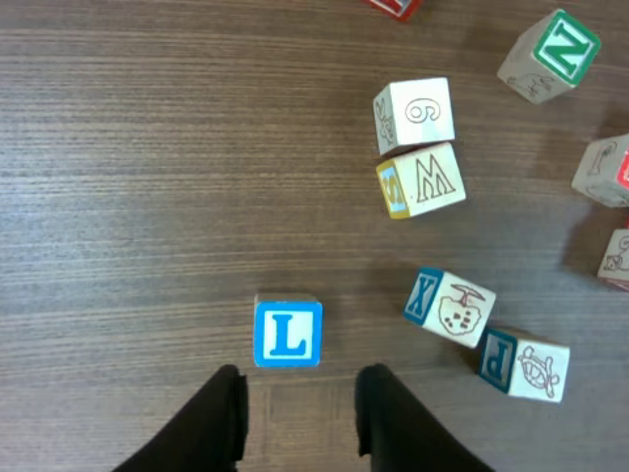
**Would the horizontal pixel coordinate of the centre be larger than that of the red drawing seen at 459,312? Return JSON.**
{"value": "no"}

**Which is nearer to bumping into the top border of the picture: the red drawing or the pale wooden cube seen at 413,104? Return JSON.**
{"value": "the pale wooden cube"}

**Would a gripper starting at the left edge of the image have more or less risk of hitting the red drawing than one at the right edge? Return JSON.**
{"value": "less"}

